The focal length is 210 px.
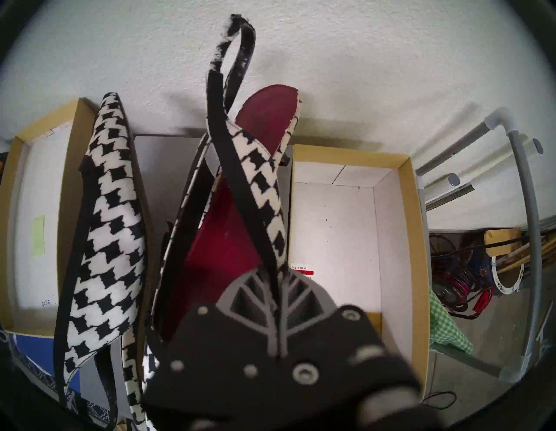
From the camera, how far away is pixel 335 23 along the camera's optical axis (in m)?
0.150

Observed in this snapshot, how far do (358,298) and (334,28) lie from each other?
306mm

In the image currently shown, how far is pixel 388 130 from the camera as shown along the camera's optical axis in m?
0.283

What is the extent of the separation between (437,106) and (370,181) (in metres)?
0.129

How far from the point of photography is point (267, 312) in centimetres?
8.0

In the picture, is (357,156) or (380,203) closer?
(357,156)

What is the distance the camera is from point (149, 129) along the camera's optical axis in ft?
0.996

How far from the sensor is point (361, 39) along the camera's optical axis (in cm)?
16.1

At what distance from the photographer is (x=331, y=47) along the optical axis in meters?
0.173

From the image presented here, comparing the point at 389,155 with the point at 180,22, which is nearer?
the point at 180,22

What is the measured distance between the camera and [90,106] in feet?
0.792

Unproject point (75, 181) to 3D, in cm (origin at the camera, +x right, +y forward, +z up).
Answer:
(-22.4, 20.2, 3.4)

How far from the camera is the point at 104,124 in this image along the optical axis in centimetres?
12.3

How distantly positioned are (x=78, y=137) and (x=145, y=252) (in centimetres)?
21.3

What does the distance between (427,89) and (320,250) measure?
0.237m

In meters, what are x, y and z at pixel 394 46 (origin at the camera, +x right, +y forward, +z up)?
(0.108, 0.161, 0.149)

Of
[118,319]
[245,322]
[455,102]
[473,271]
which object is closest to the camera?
[245,322]

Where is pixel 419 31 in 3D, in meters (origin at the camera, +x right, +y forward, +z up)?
(0.124, 0.141, 0.154)

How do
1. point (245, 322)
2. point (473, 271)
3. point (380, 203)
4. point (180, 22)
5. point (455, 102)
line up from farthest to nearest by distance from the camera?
point (473, 271) > point (380, 203) > point (455, 102) > point (180, 22) > point (245, 322)

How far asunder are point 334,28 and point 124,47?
19.7 cm

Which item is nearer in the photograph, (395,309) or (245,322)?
(245,322)

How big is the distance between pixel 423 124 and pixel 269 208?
0.929ft

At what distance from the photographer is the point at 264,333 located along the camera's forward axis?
0.067m
